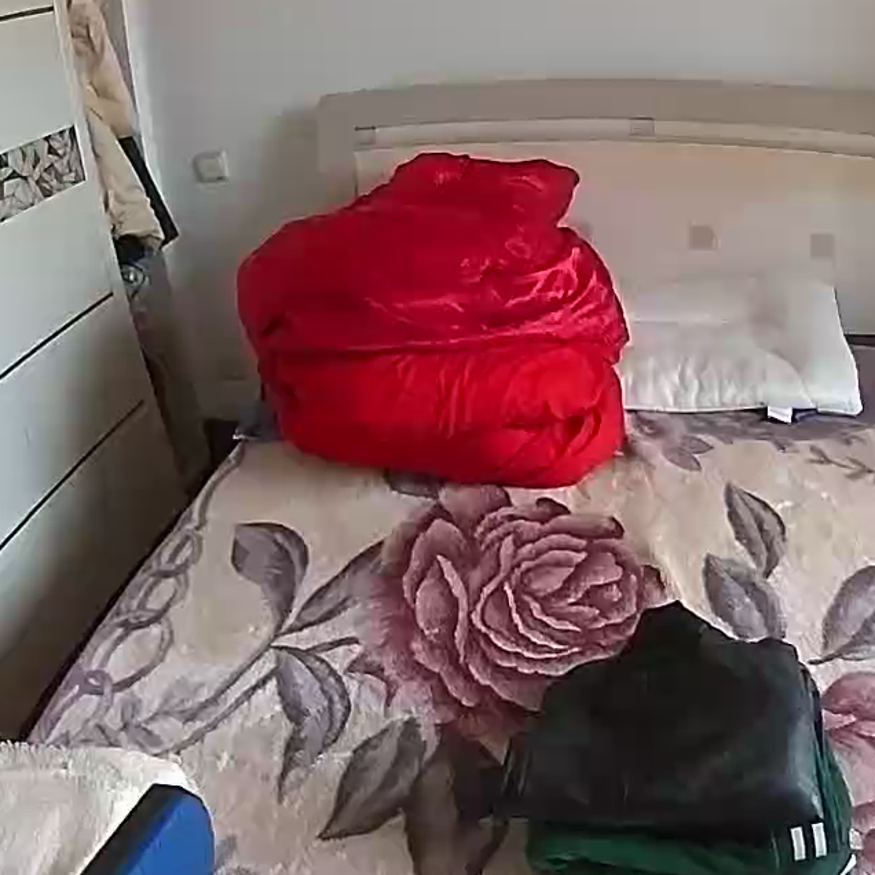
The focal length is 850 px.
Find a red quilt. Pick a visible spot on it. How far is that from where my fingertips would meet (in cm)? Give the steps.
Where the fingertips would meet: at (549, 762), depth ≈ 13.1 cm
Red quilt: at (432, 361), depth ≈ 119.9 cm
Forward = object depth - fingertip depth = 119.9 - 13.1 = 106.8 cm
Right of the fingertips ≈ -17.1 cm
Down from the fingertips ≈ -29.7 cm
Straight-line distance = sqrt(forward^2 + right^2 + down^2) = sqrt(106.8^2 + (-17.1)^2 + (-29.7)^2) = 112.2 cm
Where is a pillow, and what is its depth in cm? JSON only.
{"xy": [746, 344], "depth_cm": 150.7}
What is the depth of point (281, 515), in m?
1.264
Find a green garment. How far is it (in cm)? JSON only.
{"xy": [692, 848], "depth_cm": 70.3}
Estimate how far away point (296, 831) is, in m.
0.798
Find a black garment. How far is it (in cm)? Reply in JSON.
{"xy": [676, 729], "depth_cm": 74.7}
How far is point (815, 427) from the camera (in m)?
1.409
